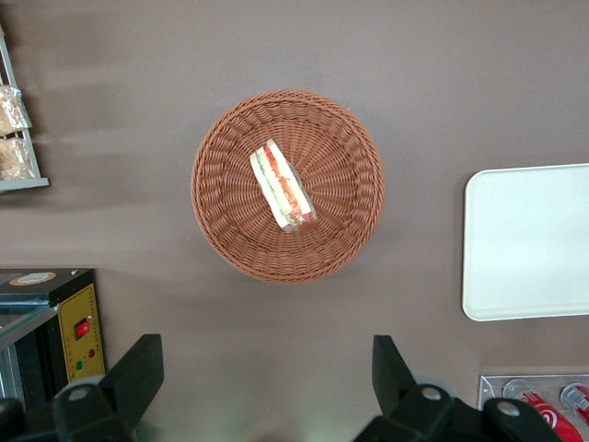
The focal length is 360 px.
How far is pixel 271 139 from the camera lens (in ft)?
1.784

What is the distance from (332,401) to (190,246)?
1.288 feet

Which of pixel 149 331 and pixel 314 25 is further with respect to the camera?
pixel 149 331

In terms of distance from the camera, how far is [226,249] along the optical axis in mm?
568

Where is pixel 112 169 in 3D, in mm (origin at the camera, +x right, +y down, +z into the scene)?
(-306, -93, 591)

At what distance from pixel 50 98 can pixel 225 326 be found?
0.476 meters

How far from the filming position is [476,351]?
64.8 centimetres

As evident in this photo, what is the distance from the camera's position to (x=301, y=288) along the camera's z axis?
62.8cm

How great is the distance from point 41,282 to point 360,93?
58.4cm

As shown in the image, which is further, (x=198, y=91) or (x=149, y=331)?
(x=149, y=331)

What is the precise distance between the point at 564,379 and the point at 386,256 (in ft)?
1.345

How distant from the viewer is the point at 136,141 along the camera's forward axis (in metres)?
0.581

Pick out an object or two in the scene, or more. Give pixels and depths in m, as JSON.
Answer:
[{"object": "basket", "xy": [216, 213], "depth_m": 0.574}, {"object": "sandwich", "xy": [282, 188], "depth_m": 0.493}]

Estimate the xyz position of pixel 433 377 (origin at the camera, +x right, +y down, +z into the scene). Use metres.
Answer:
(0.254, 0.280, 0.659)

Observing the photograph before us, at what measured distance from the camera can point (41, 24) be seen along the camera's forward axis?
54.8 centimetres

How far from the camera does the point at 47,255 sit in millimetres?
622

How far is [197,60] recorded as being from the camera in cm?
55.5

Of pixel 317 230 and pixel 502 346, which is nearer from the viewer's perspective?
pixel 317 230
